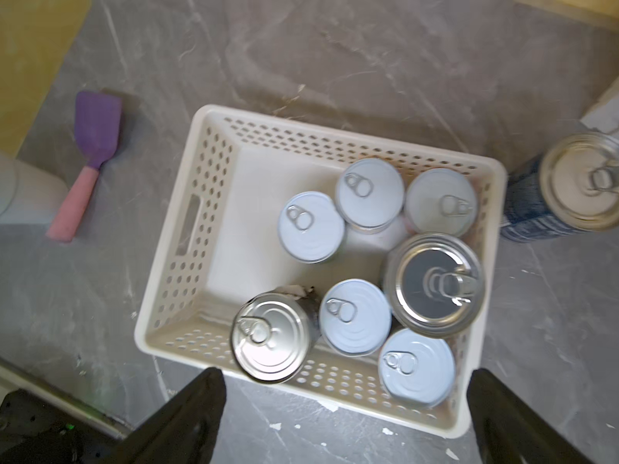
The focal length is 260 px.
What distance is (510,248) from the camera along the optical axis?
30.4 centimetres

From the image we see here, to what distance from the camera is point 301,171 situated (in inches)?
14.50

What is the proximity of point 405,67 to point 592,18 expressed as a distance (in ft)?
0.881

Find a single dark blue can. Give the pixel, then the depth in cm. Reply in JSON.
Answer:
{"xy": [572, 188], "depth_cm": 20.5}

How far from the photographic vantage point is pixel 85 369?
393mm

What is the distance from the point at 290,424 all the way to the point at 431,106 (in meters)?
0.435

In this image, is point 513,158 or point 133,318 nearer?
point 513,158

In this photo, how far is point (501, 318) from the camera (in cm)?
29.7

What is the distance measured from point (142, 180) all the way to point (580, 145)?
0.527 metres

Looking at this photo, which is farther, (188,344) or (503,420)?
(188,344)

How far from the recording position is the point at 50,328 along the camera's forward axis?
41.0 cm

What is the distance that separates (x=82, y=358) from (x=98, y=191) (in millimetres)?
219

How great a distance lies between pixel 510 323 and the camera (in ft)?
0.968

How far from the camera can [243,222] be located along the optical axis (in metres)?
0.378

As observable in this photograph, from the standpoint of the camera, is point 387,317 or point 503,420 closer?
point 503,420

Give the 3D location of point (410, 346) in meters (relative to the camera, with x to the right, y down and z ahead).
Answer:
(0.104, 0.108, 0.253)

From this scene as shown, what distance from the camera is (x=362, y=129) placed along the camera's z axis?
0.360 metres

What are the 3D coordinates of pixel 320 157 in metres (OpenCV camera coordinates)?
(0.017, -0.091, 0.347)

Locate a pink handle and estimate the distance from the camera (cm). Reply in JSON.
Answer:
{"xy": [77, 202], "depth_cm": 40.4}
